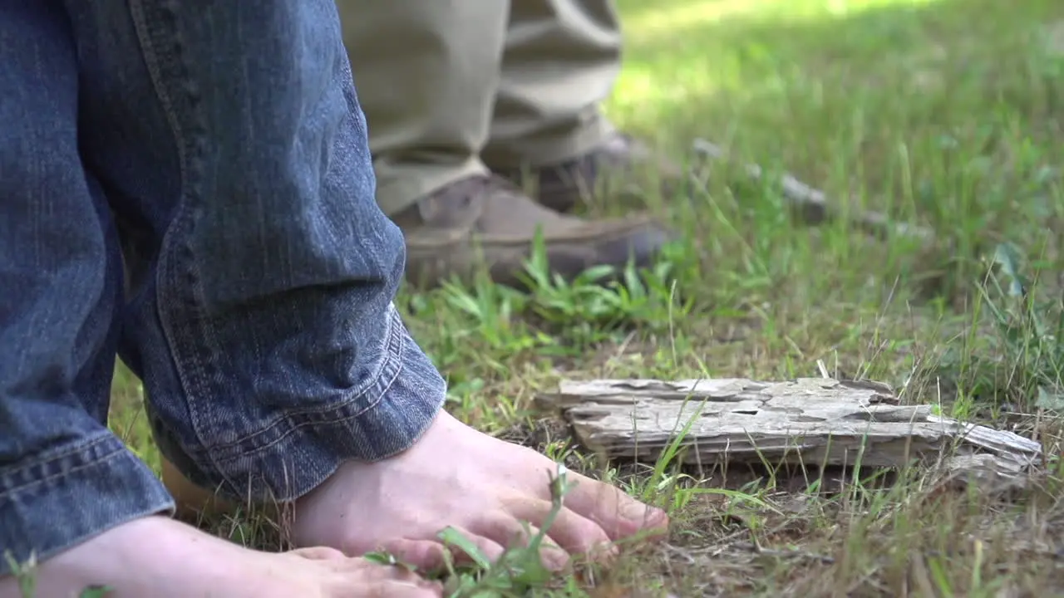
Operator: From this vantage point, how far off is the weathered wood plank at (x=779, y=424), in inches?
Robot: approximately 34.0 inches
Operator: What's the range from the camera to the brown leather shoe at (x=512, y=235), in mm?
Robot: approximately 1269 millimeters
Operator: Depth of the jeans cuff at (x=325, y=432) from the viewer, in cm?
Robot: approximately 79.9 centimeters
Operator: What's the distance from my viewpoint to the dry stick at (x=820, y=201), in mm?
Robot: approximately 1347 millimeters
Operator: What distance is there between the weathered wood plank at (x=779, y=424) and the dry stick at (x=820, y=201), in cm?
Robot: approximately 51.6 centimeters
